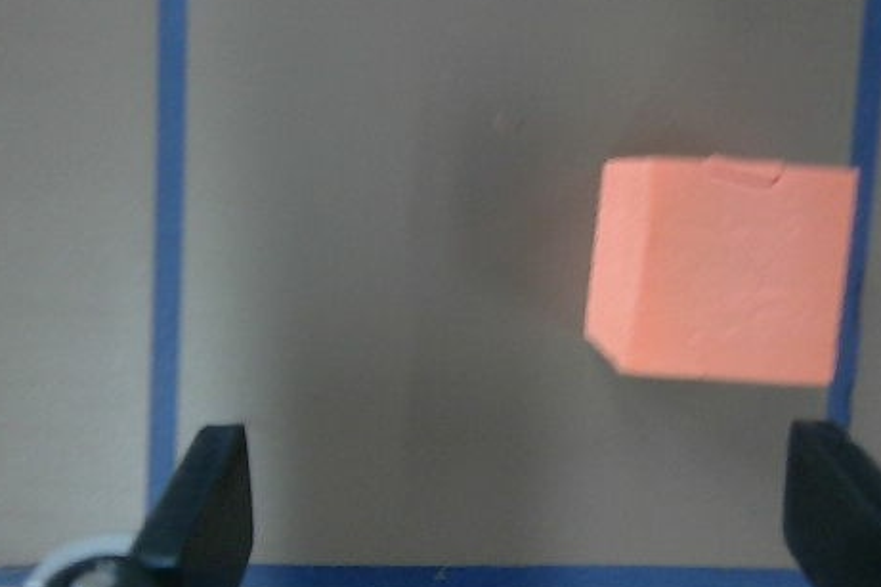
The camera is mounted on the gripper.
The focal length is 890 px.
The planar move that aligns the end effector with the orange block is 61 millimetres to the right and 13 millimetres up.
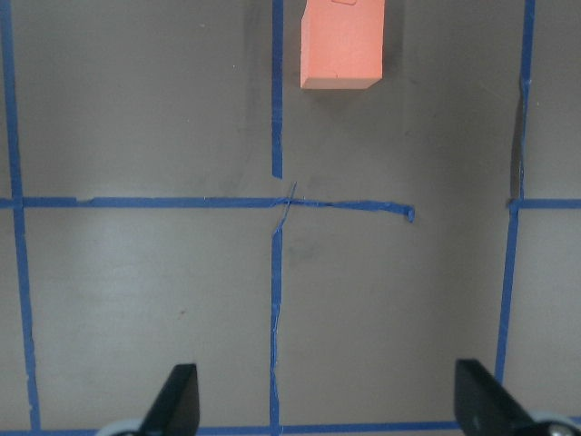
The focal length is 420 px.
The planar move that aligns the end effector with the orange block is 25 millimetres to the right and 186 millimetres up.
